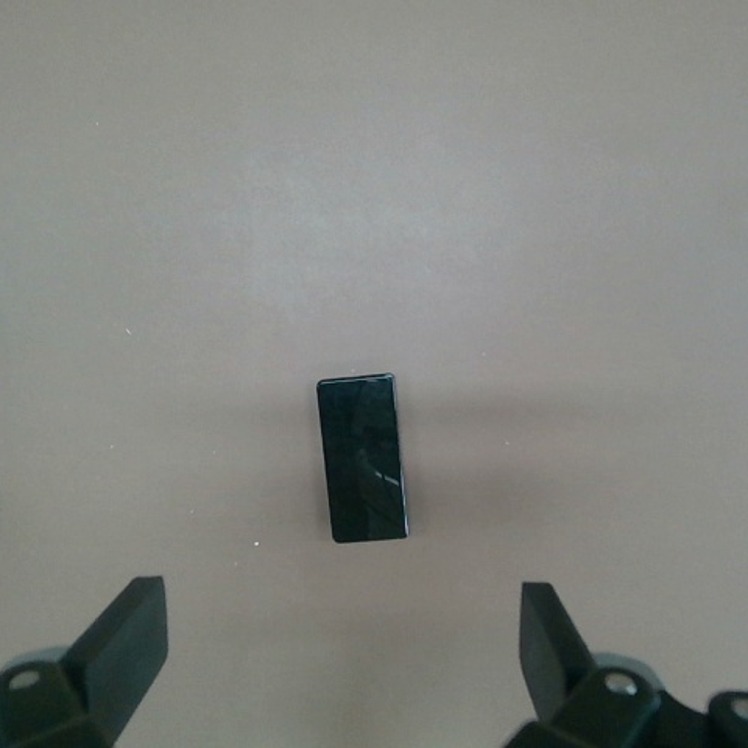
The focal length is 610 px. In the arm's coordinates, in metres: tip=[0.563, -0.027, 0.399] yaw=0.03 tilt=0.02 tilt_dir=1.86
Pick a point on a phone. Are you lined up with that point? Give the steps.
Phone: at (359, 421)
Going straight down, the gripper lands at: (375, 400)
Offset right in the picture ≈ -0.016 m
Offset up in the picture ≈ -0.020 m
Picture right, in the arm's axes = (cos(yaw), sin(yaw)) = (cos(0.03), sin(0.03)) = (1.000, 0.030)
Picture up, in the arm's axes = (-sin(yaw), cos(yaw)) = (-0.030, 1.000)
Move = offset right × picture right + offset up × picture up = -0.016 × (1.000, 0.030) + (-0.020) × (-0.030, 1.000) = (-0.015, -0.020) m
Goal = tip + move = (0.563, -0.027) + (-0.015, -0.020) = (0.548, -0.047) m
Distance to move = √((-0.015)² + (-0.020)²) = 0.025 m
Lined up (within 0.02 m)? 0.025 ≥ 0.02, so no
